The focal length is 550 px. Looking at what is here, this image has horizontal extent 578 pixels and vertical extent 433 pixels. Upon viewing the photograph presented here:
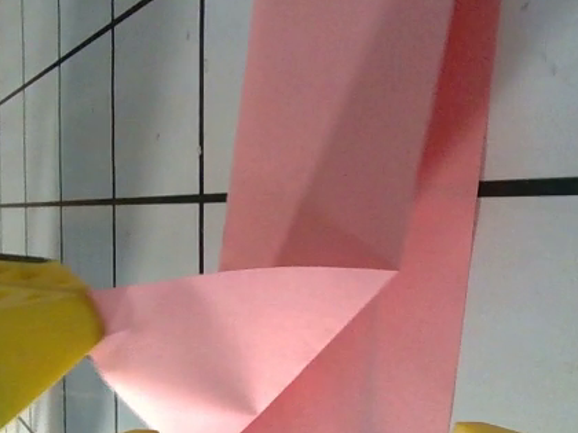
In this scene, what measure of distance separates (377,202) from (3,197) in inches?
19.24

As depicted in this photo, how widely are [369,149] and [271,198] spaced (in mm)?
49

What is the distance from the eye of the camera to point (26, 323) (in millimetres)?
143

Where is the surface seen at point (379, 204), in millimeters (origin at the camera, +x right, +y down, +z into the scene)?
(26, -3, 155)

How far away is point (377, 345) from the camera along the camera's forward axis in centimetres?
15.7

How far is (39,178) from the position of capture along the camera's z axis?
0.434 m

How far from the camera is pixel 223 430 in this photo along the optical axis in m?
0.171

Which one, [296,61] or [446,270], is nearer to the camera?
[446,270]

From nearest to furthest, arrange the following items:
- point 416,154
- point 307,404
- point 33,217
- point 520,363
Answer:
point 520,363
point 416,154
point 307,404
point 33,217

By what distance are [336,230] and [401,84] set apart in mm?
47

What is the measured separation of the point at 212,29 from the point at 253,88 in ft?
0.139

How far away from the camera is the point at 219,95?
0.225m

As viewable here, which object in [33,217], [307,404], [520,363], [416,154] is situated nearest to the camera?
[520,363]

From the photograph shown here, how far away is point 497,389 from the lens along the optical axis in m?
0.127

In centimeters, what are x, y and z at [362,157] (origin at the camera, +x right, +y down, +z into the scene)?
(2.2, -1.7, 16.1)

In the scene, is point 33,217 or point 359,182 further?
point 33,217

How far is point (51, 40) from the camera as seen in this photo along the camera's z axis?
1.333 feet

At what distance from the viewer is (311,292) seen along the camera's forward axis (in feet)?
0.461

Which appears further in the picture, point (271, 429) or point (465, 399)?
point (271, 429)

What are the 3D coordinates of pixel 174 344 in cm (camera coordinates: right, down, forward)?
(-3.3, 3.7, 15.4)

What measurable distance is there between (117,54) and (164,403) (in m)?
0.214

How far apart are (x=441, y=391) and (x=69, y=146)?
31.7 centimetres

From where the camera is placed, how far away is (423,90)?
14.5cm
